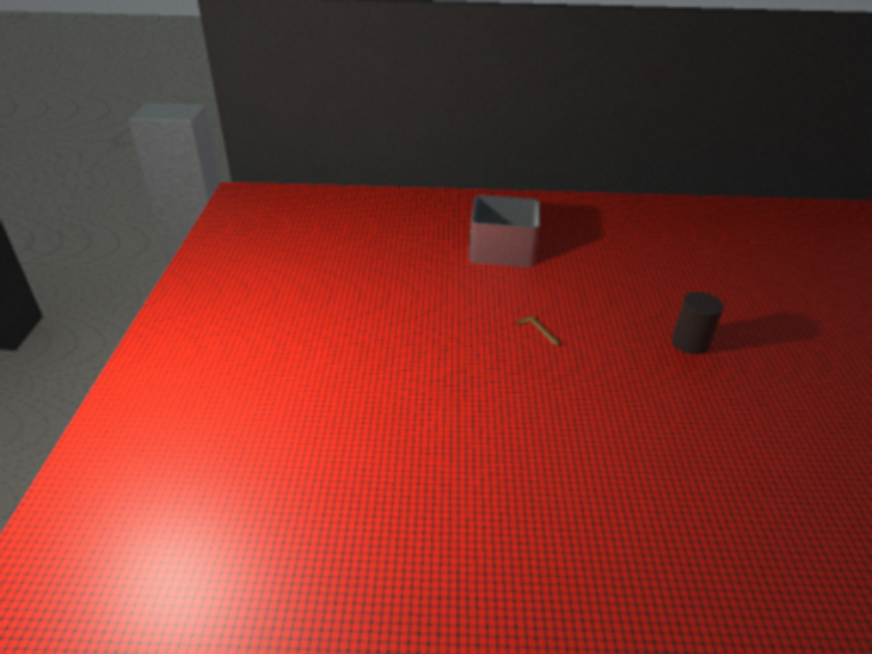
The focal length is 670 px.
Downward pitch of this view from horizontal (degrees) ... 38 degrees
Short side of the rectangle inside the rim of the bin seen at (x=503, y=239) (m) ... 0.086 meters
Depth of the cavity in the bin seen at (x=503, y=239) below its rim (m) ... 0.066 meters
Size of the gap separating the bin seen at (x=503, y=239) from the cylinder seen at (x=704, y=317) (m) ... 0.238 meters
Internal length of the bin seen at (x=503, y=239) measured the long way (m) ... 0.097 meters
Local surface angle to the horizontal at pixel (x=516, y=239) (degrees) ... 90 degrees
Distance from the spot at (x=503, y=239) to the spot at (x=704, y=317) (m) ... 0.314 meters
